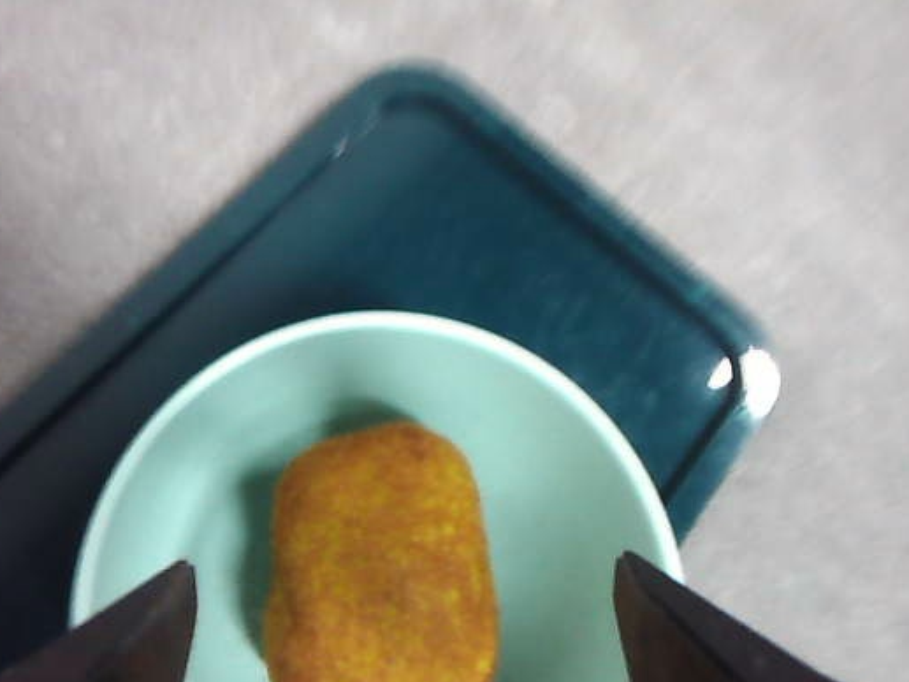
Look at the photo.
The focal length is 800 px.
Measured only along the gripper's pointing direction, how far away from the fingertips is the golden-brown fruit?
3.6 cm

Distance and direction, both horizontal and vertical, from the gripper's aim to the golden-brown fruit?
left 0.7 cm, then down 3.1 cm

